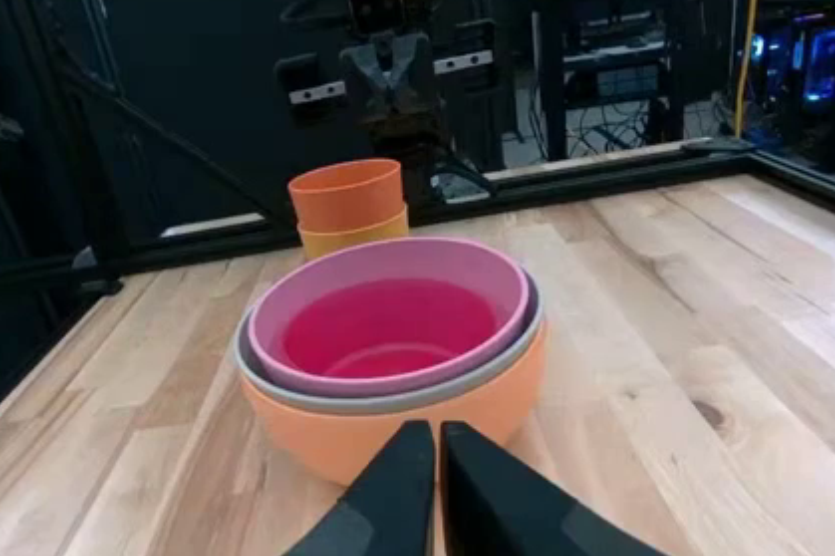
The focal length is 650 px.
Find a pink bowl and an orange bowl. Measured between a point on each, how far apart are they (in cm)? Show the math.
Pink bowl: pixel (401, 309), depth ≈ 40.8 cm
Orange bowl: pixel (335, 441), depth ≈ 30.3 cm
Gap in the image plane ≈ 7.5 cm
Depth gap = 40.8 - 30.3 = 10.5 cm
Total distance = √(gap in the image plane² + depth gap²) = √(7.5² + 10.5²) = 12.9 cm
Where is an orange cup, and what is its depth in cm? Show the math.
Position in the image: (349, 196)
Edges: (295, 205), (402, 187)
Apparent size = √((402 - 295)² + (205 - 187)²) = 109 px
Real size ≈ 7.5 cm
Distance from the camera = focal length · real size / apparent size = 650 · 7.5 / 109 = 44.7 cm
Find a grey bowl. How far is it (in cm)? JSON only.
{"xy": [383, 405], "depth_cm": 28.5}
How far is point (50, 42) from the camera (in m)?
0.669
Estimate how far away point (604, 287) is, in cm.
51.8
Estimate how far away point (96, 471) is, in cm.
41.1
